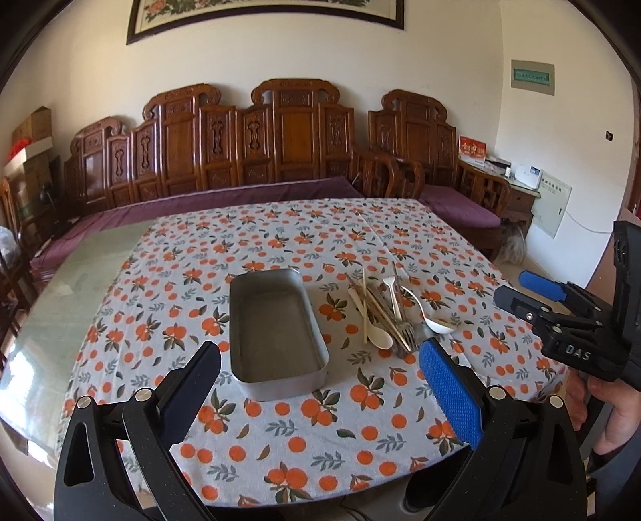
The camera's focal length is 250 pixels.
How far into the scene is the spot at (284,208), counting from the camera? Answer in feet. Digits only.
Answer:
2.6
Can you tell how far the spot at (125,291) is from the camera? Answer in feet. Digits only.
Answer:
1.4
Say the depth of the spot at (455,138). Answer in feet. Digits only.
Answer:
4.7
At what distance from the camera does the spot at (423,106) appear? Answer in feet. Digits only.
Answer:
4.3
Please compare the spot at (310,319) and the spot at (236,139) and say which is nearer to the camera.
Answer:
spot at (310,319)
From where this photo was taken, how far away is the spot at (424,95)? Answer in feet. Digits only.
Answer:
4.1
